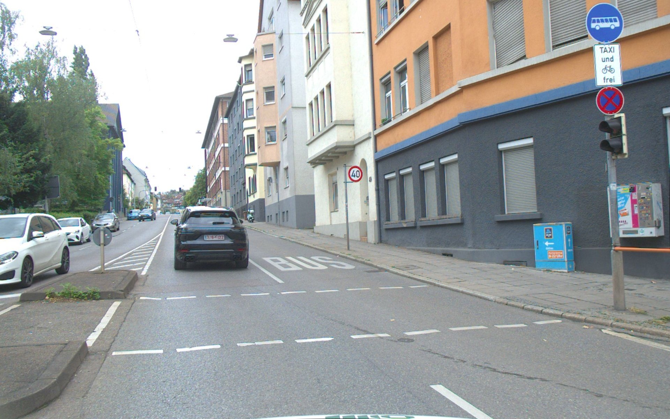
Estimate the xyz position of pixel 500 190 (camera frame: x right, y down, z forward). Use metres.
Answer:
(4.13, -0.38, 14.56)

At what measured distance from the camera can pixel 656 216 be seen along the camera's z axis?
1114cm

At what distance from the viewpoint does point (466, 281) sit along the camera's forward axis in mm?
12118

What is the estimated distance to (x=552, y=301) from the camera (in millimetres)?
9412

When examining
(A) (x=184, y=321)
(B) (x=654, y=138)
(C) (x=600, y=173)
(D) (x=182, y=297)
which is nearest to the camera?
(A) (x=184, y=321)

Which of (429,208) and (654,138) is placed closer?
(654,138)

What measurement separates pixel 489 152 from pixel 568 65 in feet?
9.29

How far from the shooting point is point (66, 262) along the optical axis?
1475cm

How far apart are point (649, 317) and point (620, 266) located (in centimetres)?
439

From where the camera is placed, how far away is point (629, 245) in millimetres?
11933

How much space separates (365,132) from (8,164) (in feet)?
70.2

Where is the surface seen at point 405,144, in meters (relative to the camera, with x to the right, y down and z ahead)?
(2.25, -2.03, 19.44)

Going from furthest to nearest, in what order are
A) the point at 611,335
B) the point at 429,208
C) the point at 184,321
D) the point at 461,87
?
the point at 429,208 → the point at 461,87 → the point at 184,321 → the point at 611,335

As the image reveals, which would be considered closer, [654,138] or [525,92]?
[654,138]

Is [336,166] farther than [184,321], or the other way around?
[336,166]

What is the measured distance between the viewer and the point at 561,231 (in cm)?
1271

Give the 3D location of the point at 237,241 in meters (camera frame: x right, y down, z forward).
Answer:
(-2.64, 0.86, 14.40)

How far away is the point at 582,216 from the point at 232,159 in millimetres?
67610

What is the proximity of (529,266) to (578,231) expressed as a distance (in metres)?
1.49

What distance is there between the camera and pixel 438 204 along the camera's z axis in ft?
58.8

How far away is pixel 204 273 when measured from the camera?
14513 millimetres

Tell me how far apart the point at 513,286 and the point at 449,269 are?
9.58 feet

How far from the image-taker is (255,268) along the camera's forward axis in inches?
622
